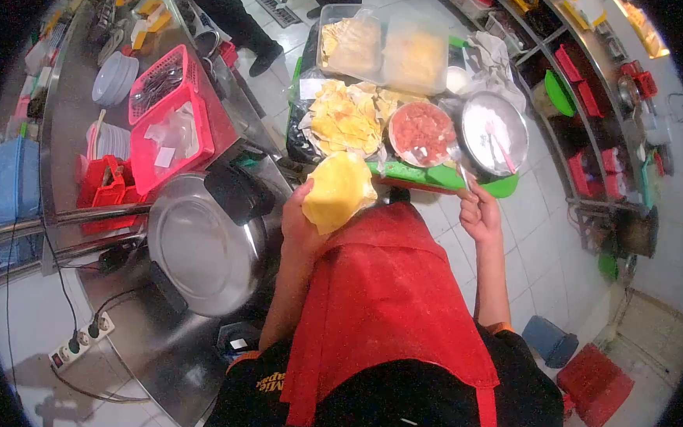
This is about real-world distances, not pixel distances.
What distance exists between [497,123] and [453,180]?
0.244 metres

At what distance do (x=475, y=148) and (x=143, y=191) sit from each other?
38.06 inches

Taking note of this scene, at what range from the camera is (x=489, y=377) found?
0.165m

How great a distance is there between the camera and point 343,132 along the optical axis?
0.547 m

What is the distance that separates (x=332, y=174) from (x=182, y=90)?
1.746ft

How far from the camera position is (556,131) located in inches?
45.54

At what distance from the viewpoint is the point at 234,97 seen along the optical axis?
103.6 cm

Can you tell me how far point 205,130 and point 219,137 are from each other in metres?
0.055

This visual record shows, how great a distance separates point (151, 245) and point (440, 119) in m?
0.843

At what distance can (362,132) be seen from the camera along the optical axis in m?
0.546

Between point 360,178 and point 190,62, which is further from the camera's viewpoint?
point 190,62

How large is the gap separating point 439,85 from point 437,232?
1119mm

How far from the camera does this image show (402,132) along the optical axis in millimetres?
570

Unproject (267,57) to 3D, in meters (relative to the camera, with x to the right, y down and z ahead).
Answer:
(-0.535, -1.145, 1.422)

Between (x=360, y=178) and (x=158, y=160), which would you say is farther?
(x=158, y=160)

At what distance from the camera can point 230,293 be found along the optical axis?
503 mm

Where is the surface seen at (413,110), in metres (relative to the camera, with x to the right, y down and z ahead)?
(0.183, -0.266, 0.556)

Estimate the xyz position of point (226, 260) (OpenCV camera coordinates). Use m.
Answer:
(-0.260, 0.103, 0.489)

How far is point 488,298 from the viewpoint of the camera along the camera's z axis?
37.9 centimetres

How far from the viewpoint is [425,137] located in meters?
0.557
